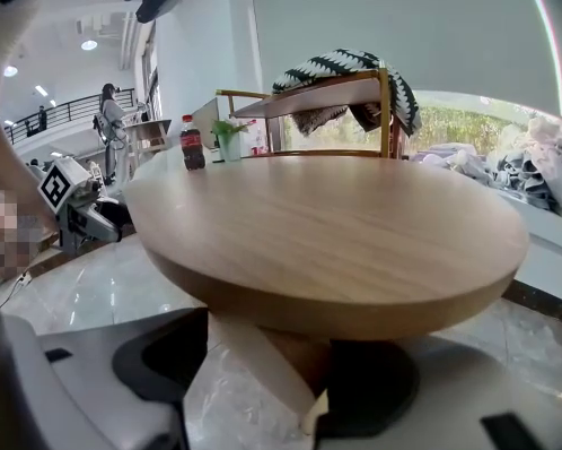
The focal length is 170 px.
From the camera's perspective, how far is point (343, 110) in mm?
699

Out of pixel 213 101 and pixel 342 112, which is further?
pixel 213 101

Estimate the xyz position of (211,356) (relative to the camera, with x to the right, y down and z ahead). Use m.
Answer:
(-0.188, 0.373, 0.383)

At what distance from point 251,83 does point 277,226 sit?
1.473 metres

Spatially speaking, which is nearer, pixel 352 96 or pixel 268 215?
pixel 268 215

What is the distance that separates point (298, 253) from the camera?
0.167 ft

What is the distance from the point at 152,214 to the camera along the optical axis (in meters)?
0.095

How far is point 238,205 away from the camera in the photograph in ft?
0.312

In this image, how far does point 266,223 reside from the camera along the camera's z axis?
0.070 metres

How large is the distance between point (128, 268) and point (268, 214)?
1115 millimetres

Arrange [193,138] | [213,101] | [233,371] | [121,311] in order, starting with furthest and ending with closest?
1. [213,101]
2. [121,311]
3. [193,138]
4. [233,371]

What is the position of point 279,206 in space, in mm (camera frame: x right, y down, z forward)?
(-1, -10, 88)

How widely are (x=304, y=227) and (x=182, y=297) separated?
715 millimetres

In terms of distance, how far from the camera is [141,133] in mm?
1566

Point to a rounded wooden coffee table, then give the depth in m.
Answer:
(333,235), 0.057 m

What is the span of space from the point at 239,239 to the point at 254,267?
0.046 feet

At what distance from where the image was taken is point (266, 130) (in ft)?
3.143

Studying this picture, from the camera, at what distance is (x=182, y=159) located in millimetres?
1540
